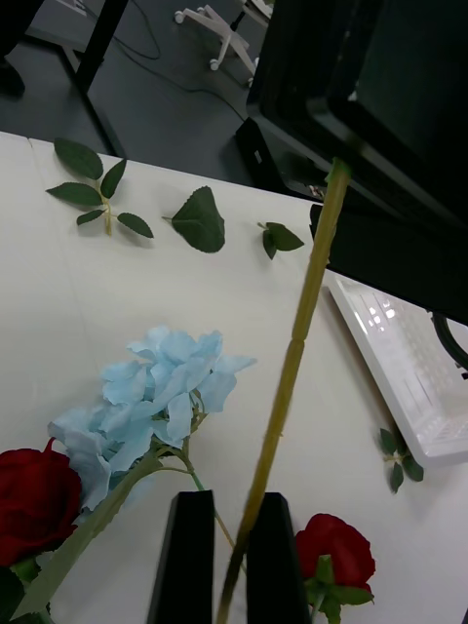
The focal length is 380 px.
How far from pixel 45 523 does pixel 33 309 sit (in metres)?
0.186

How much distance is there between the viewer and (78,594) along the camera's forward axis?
0.877ft

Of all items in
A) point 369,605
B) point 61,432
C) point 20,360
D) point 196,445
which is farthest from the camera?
point 369,605

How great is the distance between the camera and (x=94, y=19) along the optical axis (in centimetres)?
202.2

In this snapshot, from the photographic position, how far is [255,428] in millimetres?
441

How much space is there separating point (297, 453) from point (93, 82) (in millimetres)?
1948

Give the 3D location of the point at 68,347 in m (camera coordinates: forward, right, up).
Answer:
(0.345, -0.147, -0.032)

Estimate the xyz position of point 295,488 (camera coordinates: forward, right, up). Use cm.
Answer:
(43.8, 7.4, -20.4)

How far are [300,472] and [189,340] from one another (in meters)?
0.247

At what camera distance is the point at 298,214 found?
0.763 metres

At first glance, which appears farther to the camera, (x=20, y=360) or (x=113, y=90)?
(x=113, y=90)

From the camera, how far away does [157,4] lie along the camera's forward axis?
2.618m

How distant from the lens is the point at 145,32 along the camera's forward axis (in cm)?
232.6

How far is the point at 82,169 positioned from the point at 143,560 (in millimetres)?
403

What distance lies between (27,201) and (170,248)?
16.7 centimetres

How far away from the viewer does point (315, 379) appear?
0.554 meters

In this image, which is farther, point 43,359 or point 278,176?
point 278,176

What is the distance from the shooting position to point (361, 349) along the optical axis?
63.4cm

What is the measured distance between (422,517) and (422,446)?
0.339ft

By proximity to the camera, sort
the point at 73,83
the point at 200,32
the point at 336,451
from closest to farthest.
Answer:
1. the point at 336,451
2. the point at 73,83
3. the point at 200,32

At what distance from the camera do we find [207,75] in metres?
2.588

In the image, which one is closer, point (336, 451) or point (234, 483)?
point (234, 483)

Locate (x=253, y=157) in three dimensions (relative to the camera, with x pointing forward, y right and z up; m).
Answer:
(2.330, 0.129, 0.947)
